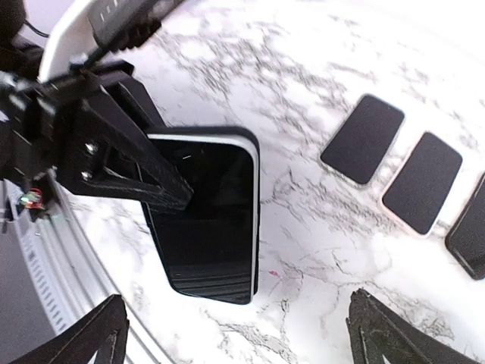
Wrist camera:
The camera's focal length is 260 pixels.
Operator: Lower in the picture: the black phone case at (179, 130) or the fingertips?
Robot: The fingertips
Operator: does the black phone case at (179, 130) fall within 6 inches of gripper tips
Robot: Yes
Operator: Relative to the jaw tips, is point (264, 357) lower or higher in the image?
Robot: Lower
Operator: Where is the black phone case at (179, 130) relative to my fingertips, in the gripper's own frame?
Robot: 1.1 inches left; 2.1 inches up; 2.4 inches forward
